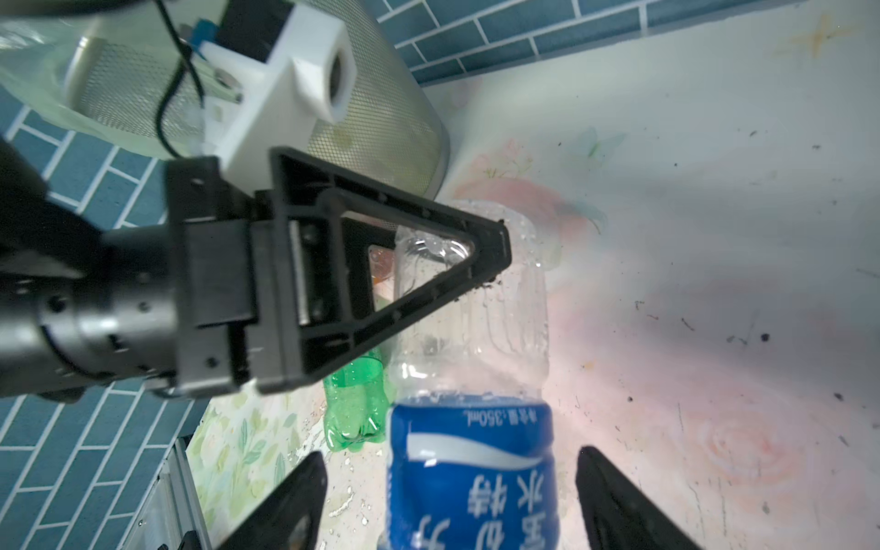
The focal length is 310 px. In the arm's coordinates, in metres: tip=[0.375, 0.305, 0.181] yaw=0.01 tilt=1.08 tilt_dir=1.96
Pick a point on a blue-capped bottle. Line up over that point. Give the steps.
Blue-capped bottle: at (472, 480)
Where the gripper would land: (444, 465)
Gap right in the picture ≈ 0.006 m
Gap up in the picture ≈ -0.004 m
Picture right, in the arm's axes = (cos(yaw), sin(yaw)) = (cos(0.01), sin(0.01)) = (1.000, 0.010)
Picture up, in the arm's axes = (-sin(yaw), cos(yaw)) = (-0.010, 1.000)
Move = gap right · picture right + gap up · picture up = 0.006 · (1.000, 0.010) + (-0.004) · (-0.010, 1.000) = (0.006, -0.004) m
Target = tip + move = (0.375, 0.305) + (0.006, -0.004) = (0.381, 0.301) m
Length of the move = √(0.006² + (-0.004)²) = 0.007 m
Lined up to begin with (within 0.02 m)? 0.007 < 0.02, so yes
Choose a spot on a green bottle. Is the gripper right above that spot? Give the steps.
Green bottle: at (362, 417)
Where the gripper would land: (444, 465)
Gap right in the picture ≈ -0.178 m
Gap up in the picture ≈ 0.037 m
Picture right, in the arm's axes = (cos(yaw), sin(yaw)) = (cos(0.01), sin(0.01)) = (1.000, 0.010)
Picture up, in the arm's axes = (-sin(yaw), cos(yaw)) = (-0.010, 1.000)
Move = gap right · picture right + gap up · picture up = -0.178 · (1.000, 0.010) + 0.037 · (-0.010, 1.000) = (-0.178, 0.035) m
Target = tip + move = (0.375, 0.305) + (-0.178, 0.035) = (0.197, 0.340) m
Length of the move = √((-0.178)² + 0.035²) = 0.181 m
Lined up (within 0.02 m)? 0.181 ≥ 0.02, so no
